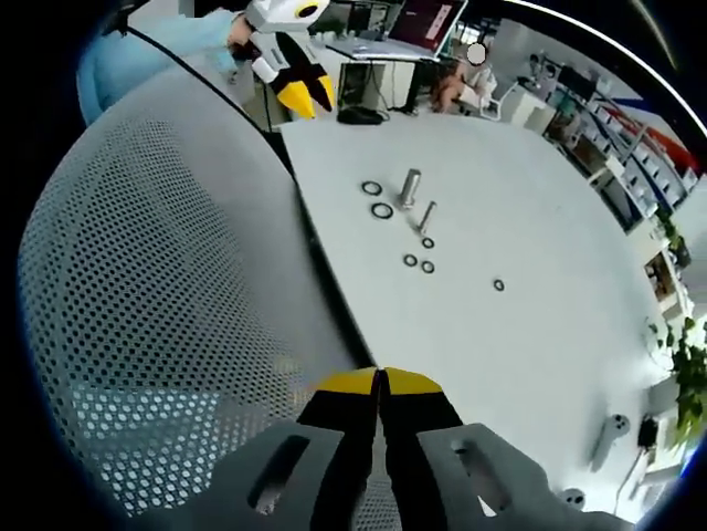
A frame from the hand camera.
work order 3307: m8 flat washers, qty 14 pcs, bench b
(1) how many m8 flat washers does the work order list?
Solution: 14 pcs
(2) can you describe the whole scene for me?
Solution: a gripper with yellow tips sits at the bottom of the view, by a white table with a few small rings and bolt-like parts on it. there's a grey perforated mesh surface on the left, and a second yellow-tipped gripper near the top. the background looks like a busy workspace with desks, shelves, a seated person and some green plants on the right.
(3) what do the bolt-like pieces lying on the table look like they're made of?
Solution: they look like they're made of shiny silver metal.
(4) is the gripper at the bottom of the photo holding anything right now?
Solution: no, it looks empty
(5) Of the point at (325, 297) and the washers at (382, 211), which has the smaller depth? Format: JSON
Solution: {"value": "point at (325, 297)"}
